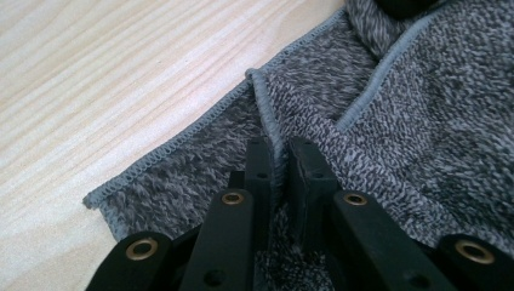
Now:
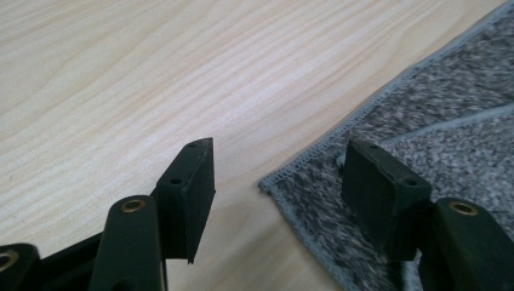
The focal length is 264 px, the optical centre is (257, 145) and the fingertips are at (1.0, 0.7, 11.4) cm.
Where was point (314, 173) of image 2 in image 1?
[154, 184]
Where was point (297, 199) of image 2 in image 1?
[130, 217]
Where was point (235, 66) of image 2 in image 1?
[88, 77]
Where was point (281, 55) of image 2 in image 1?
[142, 58]
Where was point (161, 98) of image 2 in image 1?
out of view
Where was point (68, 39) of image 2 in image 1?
out of view
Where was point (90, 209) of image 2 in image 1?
out of view
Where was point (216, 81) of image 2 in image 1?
[62, 99]
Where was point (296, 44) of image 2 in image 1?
[161, 43]
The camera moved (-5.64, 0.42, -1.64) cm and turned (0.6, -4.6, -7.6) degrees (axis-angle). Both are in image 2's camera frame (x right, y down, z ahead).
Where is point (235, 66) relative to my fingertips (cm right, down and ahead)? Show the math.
Same point in image 1: (88, 77)
Lens distortion: small
With the camera's turn undone = (88, 77) rotated by (-0.6, 4.6, 7.6) degrees = (126, 64)
Parallax in x = 126 - 235 = -109 px
Pixels from centre = 126 - 257 = -131 px
Depth = (focal length × move right - pixels from centre × move ahead) / parallax = (264 × (-5.64) - (-131) × (-1.64)) / (-109) = (-1488.96 - 214.84) / (-109) = -1703.8 / (-109) = 15.6 cm
Right of the camera = (x - centre x) × depth / focal length = (235 - 257) × 15.6 / 264 = -1.3 cm
Down from the camera = (y - centre y) × depth / focal length = (66 - 145) × 15.6 / 264 = -4.7 cm
Offset = (right, down, depth) - fingertips = (-1.3, -4.7, 15.6) - (1.0, 0.7, 11.4) = (-2.3, -5.4, 4.2) cm
Between the fingers? no
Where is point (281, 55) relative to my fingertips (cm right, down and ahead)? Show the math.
Same point in image 1: (142, 58)
Lens distortion: small
With the camera's turn undone = (142, 58) rotated by (-0.6, 4.6, 7.6) degrees = (178, 51)
Parallax in x = 178 - 281 = -103 px
Pixels from centre = 178 - 257 = -79 px
Depth = (focal length × move right - pixels from centre × move ahead) / parallax = (264 × (-5.64) - (-79) × (-1.64)) / (-103) = (-1488.96 - 129.56) / (-103) = -1618.52 / (-103) = 15.7 cm
Right of the camera = (x - centre x) × depth / focal length = (281 - 257) × 15.7 / 264 = 1.4 cm
Down from the camera = (y - centre y) × depth / focal length = (55 - 145) × 15.7 / 264 = -5.4 cm
Offset = (right, down, depth) - fingertips = (1.4, -5.4, 15.7) - (1.0, 0.7, 11.4) = (0.4, -6.1, 4.3) cm
Between the fingers? no
